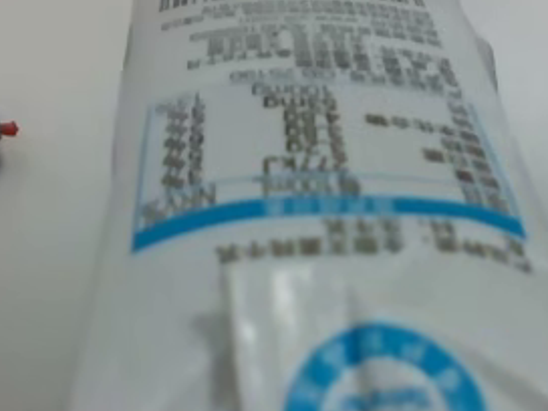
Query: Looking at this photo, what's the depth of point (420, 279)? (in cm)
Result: approximately 8.7 centimetres
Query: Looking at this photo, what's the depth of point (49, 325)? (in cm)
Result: approximately 35.0 centimetres
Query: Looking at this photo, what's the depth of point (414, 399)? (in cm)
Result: approximately 7.9 centimetres
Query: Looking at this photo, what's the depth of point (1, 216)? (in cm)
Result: approximately 35.8 centimetres
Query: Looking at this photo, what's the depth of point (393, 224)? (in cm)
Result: approximately 9.2 centimetres
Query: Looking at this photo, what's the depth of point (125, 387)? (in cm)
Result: approximately 8.5 centimetres
